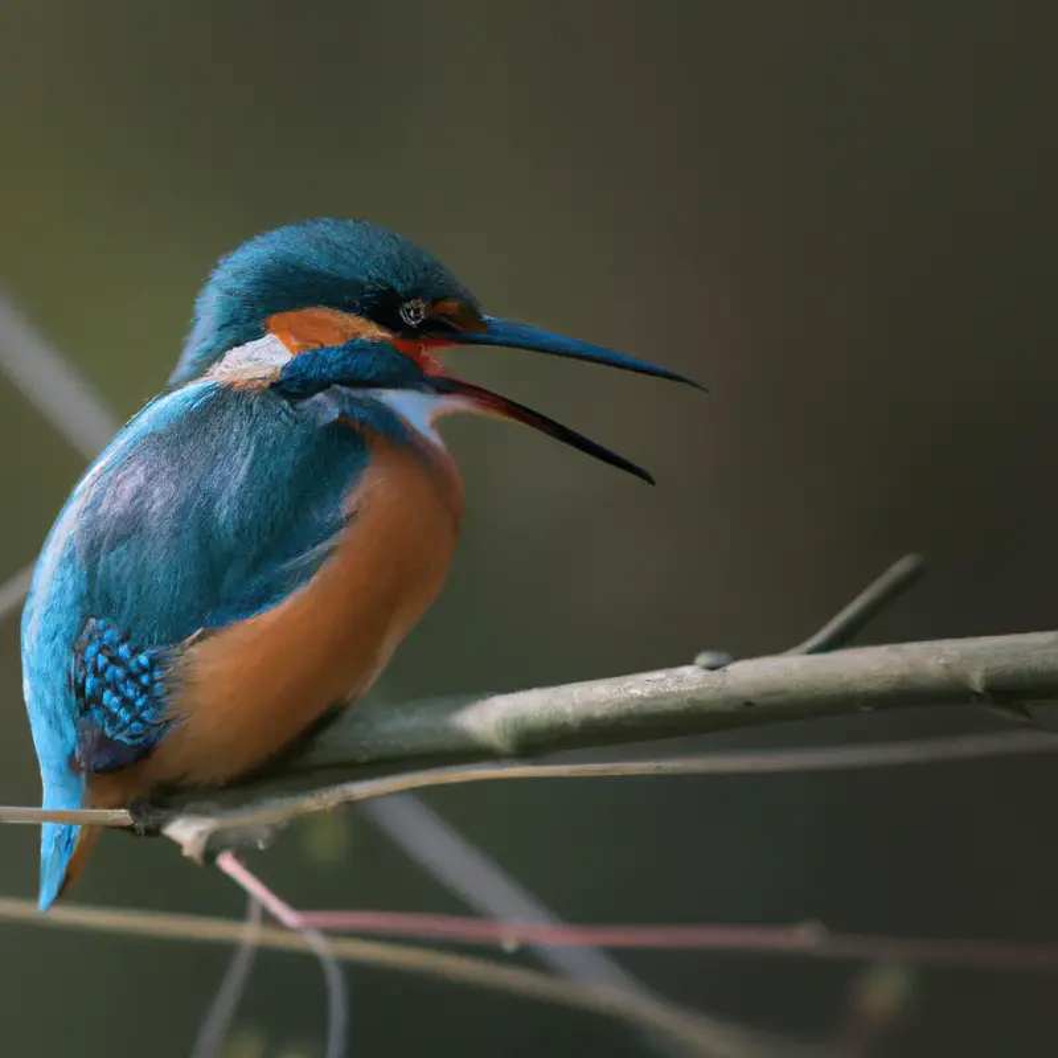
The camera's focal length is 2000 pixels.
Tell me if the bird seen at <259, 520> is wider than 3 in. no
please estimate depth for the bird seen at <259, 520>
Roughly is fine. approx. 30 cm
